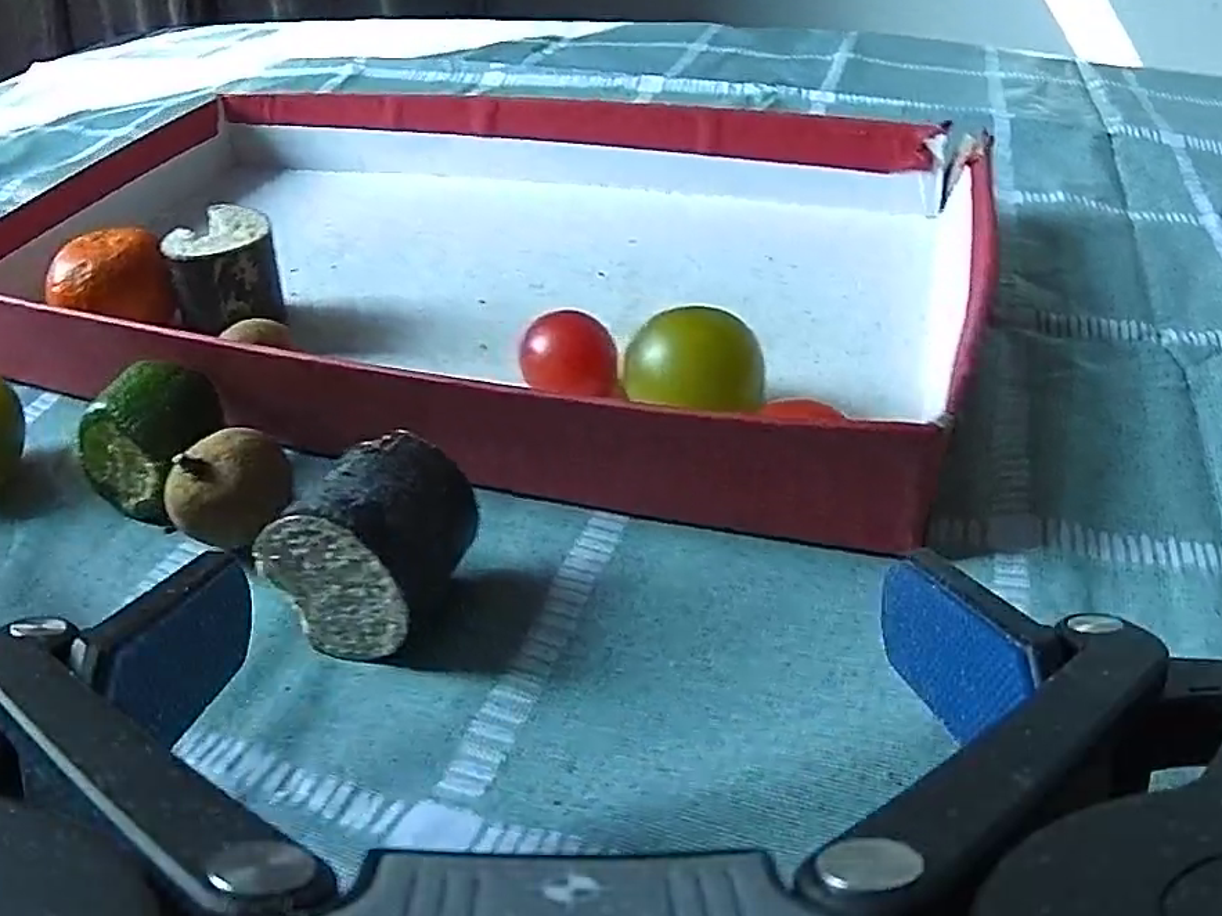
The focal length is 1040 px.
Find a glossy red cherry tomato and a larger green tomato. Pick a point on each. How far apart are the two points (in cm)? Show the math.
Glossy red cherry tomato: pixel (566, 352), depth: about 26.2 cm
Larger green tomato: pixel (698, 359), depth: about 24.0 cm
Gap in the image plane: about 3.0 cm
Depth gap = 26.2 - 24.0 = 2.2 cm
Distance = sqrt(gap in the image plane^2 + depth gap^2) = sqrt(3.0^2 + 2.2^2) = 3.7 cm
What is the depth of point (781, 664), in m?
0.189
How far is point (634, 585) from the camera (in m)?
0.212
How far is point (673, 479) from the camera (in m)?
0.219
